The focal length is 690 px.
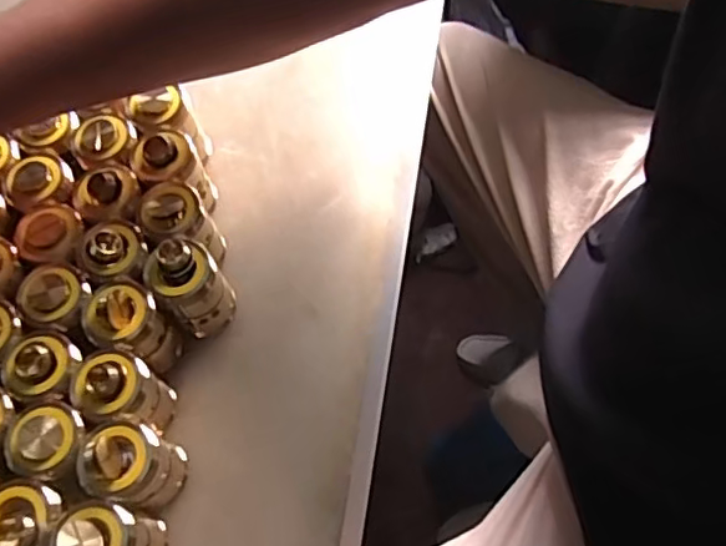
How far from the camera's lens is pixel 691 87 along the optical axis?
316 mm

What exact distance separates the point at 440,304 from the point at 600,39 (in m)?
0.49

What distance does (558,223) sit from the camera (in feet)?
2.05

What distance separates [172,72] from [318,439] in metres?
0.22

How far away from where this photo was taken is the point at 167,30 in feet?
1.11

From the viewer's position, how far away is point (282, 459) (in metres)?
0.40

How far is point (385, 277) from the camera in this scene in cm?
44.2

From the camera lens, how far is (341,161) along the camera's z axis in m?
0.49

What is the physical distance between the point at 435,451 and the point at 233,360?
693 mm

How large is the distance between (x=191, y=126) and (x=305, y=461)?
0.22 meters

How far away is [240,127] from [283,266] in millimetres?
114

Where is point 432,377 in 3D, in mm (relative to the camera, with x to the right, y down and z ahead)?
(114, 169, 1130)

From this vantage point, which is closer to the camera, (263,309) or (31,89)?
(31,89)

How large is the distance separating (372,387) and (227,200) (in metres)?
0.17

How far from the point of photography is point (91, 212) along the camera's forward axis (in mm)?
410

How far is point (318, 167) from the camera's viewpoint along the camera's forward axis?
0.48 metres

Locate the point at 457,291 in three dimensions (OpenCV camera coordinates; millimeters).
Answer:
(165, 31, 1208)

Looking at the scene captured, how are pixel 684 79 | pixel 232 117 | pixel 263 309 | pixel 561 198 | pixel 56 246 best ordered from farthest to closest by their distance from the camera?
pixel 561 198 → pixel 232 117 → pixel 263 309 → pixel 56 246 → pixel 684 79

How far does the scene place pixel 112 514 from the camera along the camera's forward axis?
0.34 meters

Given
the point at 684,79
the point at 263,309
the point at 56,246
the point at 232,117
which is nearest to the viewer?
the point at 684,79

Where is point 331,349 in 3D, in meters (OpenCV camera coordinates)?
(-0.019, 0.047, 0.427)

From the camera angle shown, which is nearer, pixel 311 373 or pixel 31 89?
pixel 31 89
